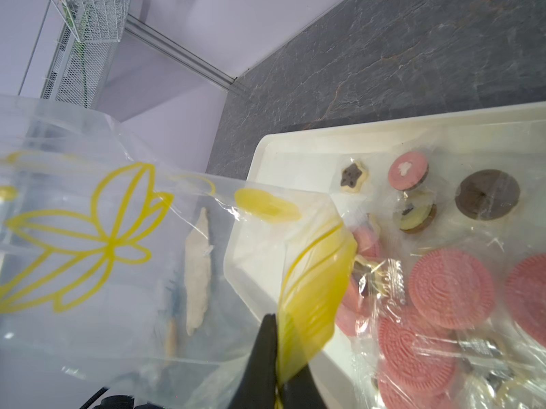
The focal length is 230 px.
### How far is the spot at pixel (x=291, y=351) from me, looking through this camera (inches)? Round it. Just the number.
3

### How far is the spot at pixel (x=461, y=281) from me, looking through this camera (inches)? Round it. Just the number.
5

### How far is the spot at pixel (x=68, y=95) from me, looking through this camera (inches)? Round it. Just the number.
19

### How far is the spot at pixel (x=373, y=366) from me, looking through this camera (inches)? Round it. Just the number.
7

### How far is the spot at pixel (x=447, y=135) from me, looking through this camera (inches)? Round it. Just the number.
7

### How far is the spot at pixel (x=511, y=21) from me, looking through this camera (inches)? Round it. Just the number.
6

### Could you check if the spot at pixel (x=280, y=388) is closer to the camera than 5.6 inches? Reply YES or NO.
YES

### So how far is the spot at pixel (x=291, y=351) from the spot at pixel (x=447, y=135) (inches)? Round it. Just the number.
7

